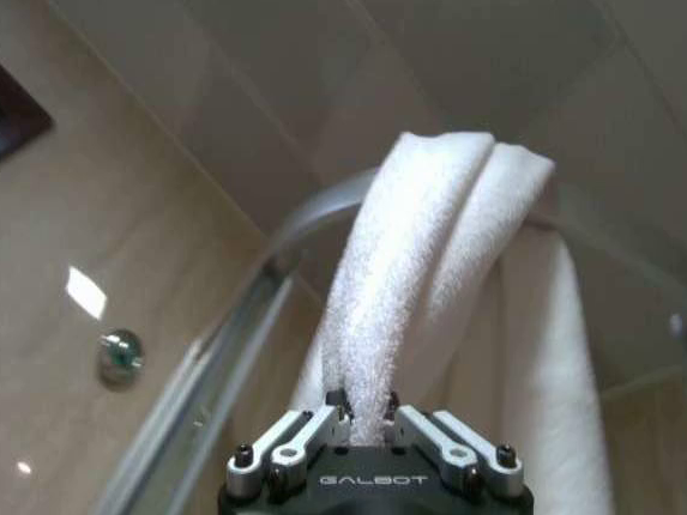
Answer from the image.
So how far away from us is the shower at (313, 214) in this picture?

598 mm

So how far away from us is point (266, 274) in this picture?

679 mm

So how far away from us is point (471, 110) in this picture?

794 mm

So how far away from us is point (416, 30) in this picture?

764 mm

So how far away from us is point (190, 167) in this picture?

1125 mm

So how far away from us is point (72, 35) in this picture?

1061 mm

